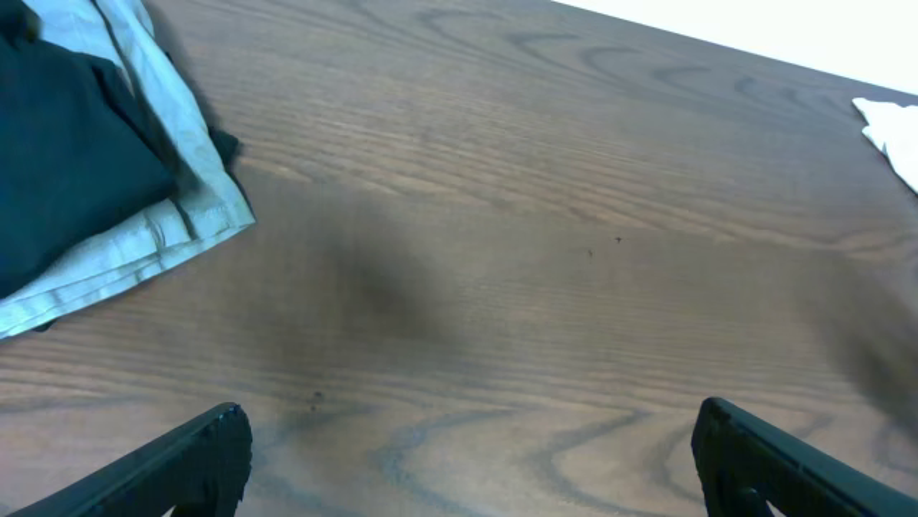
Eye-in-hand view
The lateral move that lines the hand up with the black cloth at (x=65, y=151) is 0.208 m left.
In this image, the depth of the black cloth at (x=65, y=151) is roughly 0.241 m.
